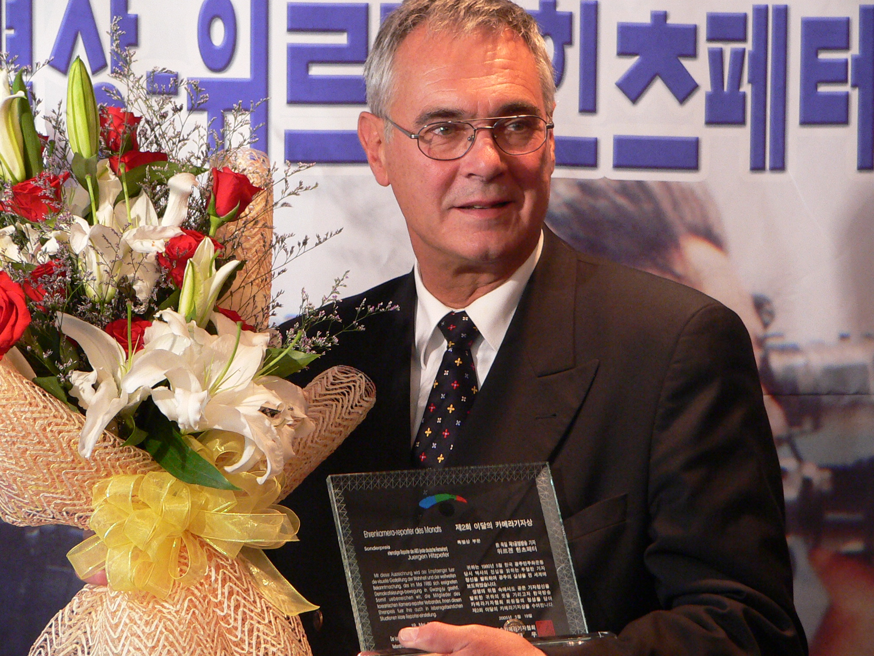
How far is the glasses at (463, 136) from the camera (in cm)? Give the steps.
Endpoints: (398, 128), (553, 123)
True size: about 14.3 cm
Size in the image = sqrt((553 - 398)^2 + (128 - 123)^2) = 155 px
Focal length: about 3510 px
Distance = focal length * true size / size in the image = 3510 * 14.3 / 155 = 323.8 cm
